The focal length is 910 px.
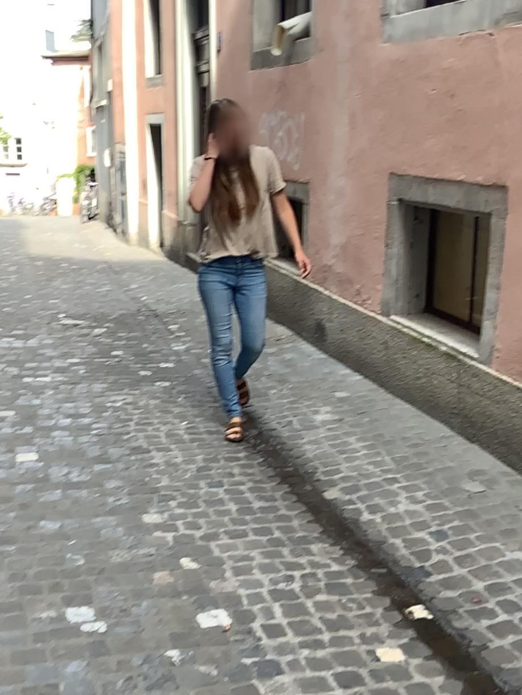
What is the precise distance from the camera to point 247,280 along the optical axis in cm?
446

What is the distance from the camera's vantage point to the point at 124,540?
339 centimetres

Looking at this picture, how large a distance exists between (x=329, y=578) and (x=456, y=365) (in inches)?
59.4

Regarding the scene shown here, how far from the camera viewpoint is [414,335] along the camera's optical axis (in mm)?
4849

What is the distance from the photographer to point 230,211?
4.37m

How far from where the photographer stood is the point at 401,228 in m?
5.05

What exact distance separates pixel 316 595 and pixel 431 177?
7.47ft

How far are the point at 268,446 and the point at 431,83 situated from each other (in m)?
1.90

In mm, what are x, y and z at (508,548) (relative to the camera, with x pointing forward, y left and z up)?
(3325, -890, -727)

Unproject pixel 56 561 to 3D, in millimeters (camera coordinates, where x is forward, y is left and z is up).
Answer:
(3174, 728, -761)

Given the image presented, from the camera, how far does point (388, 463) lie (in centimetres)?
416

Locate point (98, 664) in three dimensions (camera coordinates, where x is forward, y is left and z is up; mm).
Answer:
(2561, 465, -907)

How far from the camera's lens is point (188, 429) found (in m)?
4.73

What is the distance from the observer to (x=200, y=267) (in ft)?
14.8

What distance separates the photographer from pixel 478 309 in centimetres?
443
